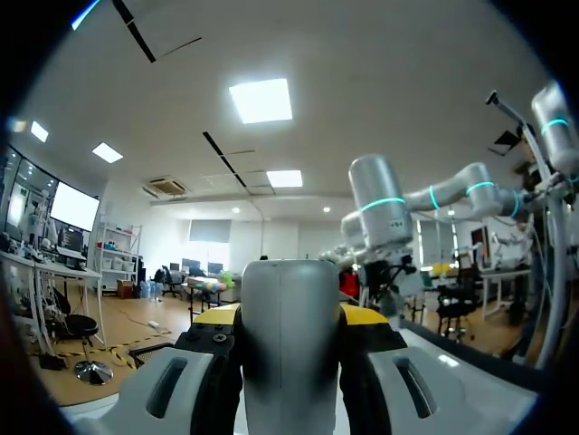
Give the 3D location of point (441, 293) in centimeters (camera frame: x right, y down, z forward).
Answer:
(156.6, 72.9, 148.5)

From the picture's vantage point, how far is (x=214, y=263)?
4.78 m

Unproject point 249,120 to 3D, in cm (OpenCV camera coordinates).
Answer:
(-51.2, -118.9, 191.6)

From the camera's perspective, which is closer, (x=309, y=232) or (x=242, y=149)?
(x=242, y=149)

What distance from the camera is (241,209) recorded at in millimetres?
4766

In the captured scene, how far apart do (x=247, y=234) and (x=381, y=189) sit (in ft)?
16.04

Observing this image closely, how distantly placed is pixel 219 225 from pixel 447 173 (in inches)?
222.90

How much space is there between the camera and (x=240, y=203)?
442.3cm

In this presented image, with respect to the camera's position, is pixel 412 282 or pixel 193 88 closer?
pixel 412 282

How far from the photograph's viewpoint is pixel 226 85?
57.34 inches

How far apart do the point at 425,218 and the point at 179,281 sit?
22.380 feet

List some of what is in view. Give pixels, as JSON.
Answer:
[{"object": "probe", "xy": [289, 336]}]

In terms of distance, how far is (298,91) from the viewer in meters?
1.61

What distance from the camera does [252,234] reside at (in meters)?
4.99

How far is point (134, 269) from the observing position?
3.38 meters

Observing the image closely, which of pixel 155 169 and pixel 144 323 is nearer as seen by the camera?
pixel 144 323

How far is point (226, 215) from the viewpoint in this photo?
505.0 centimetres

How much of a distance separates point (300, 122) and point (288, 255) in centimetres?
340.7
